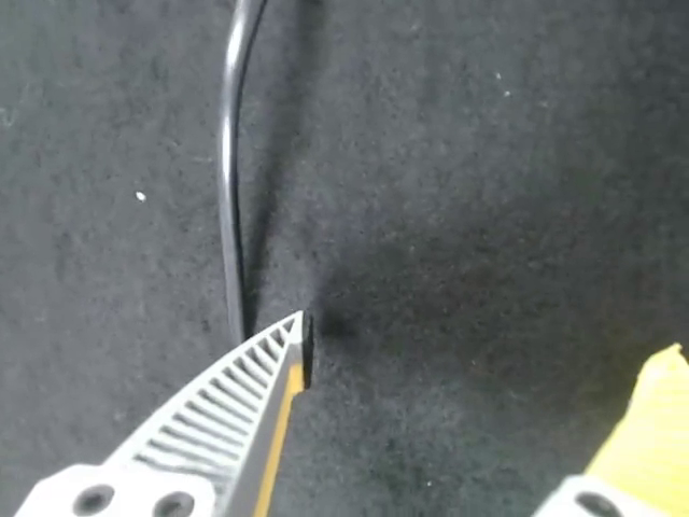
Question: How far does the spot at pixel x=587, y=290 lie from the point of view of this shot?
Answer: 11.0 centimeters

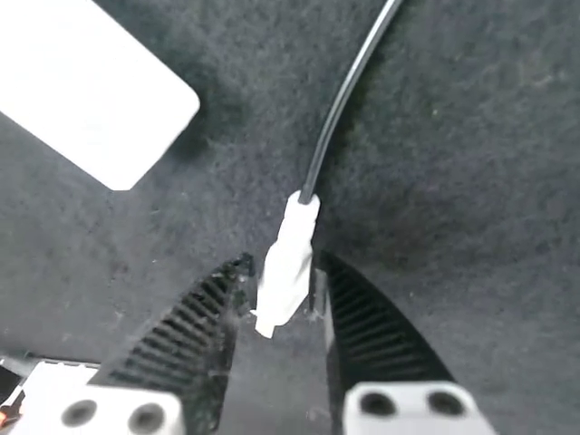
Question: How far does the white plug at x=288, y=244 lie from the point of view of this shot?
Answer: 11.3 centimeters

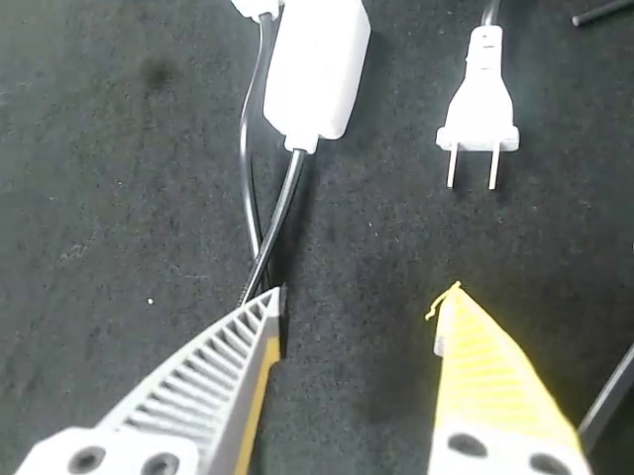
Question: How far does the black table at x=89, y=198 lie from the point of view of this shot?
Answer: 21.0 centimeters

